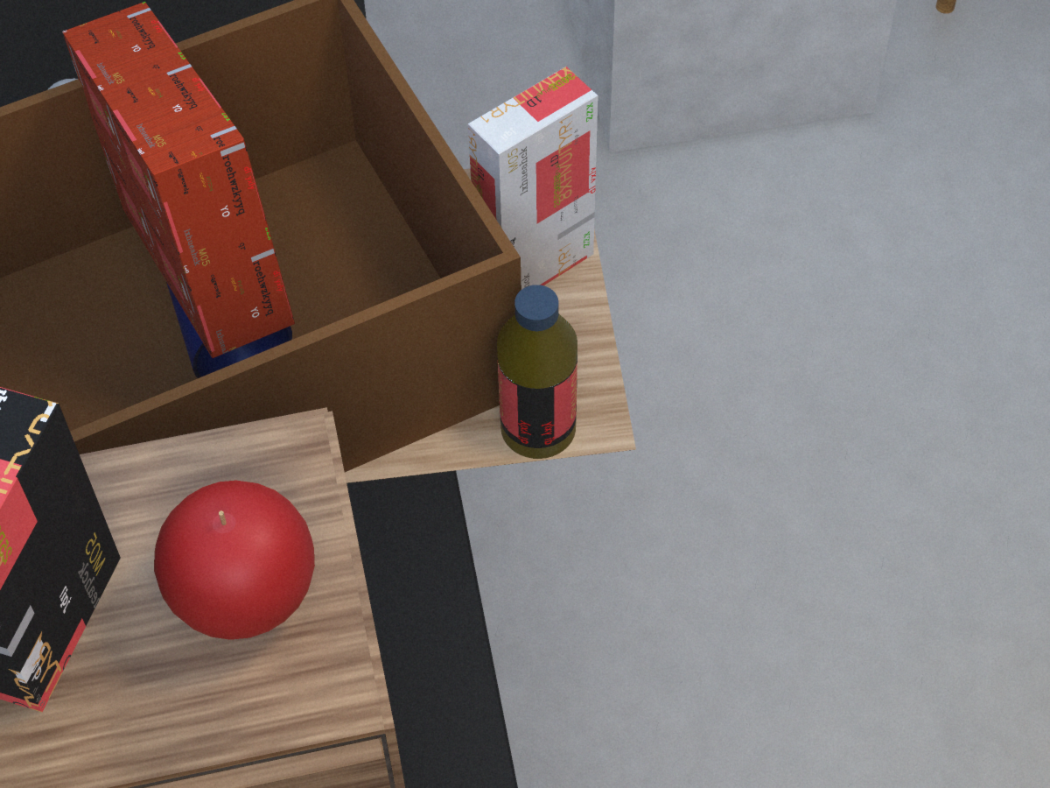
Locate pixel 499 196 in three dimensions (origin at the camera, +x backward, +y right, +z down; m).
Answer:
(-1.352, -0.019, -0.143)

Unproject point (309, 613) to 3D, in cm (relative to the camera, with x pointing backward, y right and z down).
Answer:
(-100.1, -11.6, 11.8)

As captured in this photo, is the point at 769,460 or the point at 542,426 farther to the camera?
the point at 769,460

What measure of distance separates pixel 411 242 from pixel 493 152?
0.20 m

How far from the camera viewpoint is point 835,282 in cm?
254.2

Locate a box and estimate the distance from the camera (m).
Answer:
[181,178], 1.219 m

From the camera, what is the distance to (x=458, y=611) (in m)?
1.32

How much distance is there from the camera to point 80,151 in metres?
1.42

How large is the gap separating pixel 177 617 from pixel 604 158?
1.76 m

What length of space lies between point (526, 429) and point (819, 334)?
1206mm

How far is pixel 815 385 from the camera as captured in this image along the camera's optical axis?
2.45m

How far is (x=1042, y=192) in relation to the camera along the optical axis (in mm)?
2625

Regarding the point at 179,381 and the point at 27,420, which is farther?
the point at 179,381

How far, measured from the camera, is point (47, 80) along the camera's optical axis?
6.291 feet

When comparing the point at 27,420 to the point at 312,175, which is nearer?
the point at 27,420

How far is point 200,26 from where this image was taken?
6.217ft

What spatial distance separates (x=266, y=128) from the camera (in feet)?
4.92

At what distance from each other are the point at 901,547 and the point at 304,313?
1.09 metres
